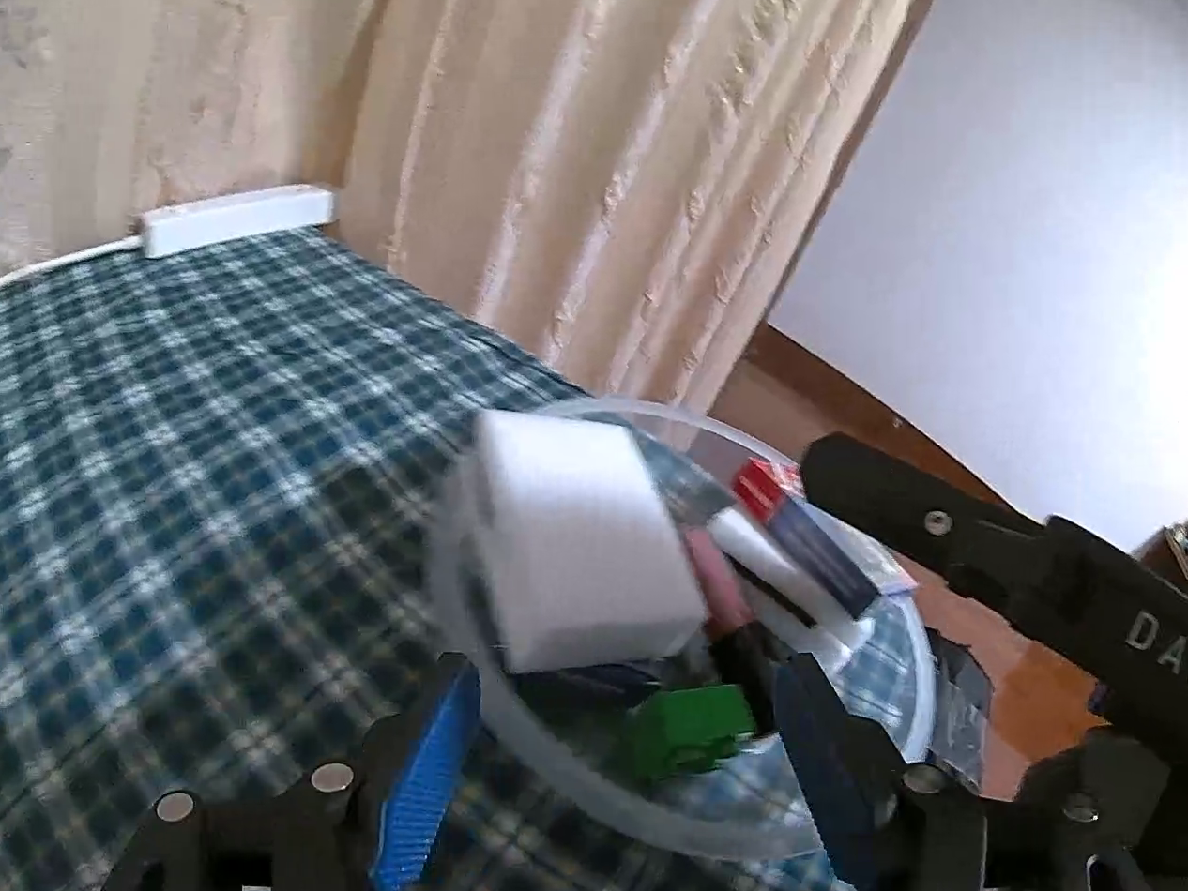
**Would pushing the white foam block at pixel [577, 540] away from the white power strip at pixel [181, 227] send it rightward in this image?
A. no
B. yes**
B.

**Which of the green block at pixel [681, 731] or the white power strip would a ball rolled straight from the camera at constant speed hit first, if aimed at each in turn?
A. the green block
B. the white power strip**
A.

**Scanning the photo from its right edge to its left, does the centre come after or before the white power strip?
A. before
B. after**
A.

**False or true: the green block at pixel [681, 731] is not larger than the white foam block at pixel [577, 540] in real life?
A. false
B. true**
B.

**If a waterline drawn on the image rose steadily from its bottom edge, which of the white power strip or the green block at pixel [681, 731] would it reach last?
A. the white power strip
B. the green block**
A.

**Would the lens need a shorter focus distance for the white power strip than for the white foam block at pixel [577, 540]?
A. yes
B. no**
B.

